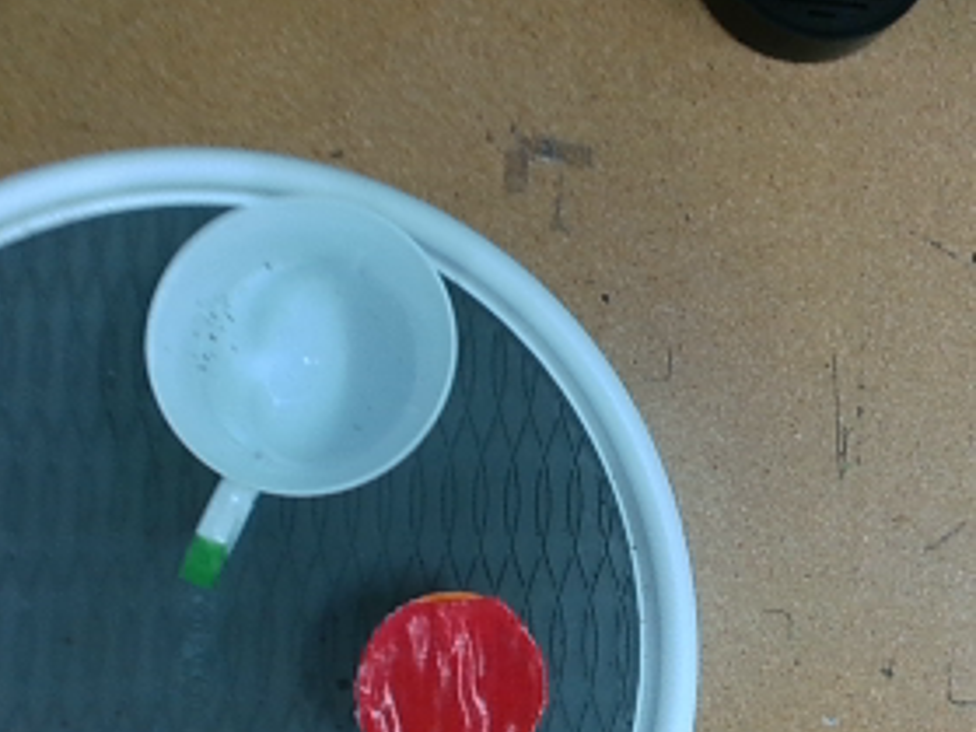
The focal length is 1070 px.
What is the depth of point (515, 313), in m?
0.34
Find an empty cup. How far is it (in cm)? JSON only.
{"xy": [299, 344], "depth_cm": 32.4}
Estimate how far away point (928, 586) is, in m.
0.53
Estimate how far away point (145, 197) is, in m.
0.33
